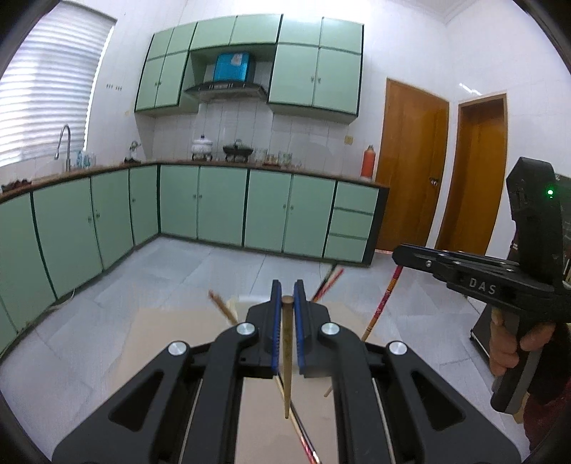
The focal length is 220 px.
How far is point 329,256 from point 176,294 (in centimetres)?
129.9

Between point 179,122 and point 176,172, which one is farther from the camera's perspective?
point 179,122

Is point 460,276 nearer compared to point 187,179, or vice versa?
point 460,276

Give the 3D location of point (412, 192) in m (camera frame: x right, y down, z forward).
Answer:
(1.425, -0.475, 2.184)

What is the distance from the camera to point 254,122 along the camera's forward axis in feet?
6.878

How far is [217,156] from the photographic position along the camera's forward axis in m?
2.235

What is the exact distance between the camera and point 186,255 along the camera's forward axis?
1759mm

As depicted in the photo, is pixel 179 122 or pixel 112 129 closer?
pixel 112 129

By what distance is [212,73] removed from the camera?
75.05 inches

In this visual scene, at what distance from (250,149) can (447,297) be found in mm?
2286

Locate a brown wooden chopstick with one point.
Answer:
[286, 353]

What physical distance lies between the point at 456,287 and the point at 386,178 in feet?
7.729

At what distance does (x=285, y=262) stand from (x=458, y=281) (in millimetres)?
1793

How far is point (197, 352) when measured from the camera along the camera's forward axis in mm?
70

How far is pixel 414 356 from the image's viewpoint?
0.059 meters

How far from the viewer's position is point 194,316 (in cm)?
45.2

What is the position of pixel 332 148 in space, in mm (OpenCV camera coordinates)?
(468, -891, 2126)

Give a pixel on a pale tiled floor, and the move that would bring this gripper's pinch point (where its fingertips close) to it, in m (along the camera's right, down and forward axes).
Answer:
[171, 271], offset (-0.870, 0.247, 1.342)

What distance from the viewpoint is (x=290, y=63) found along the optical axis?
148.1cm
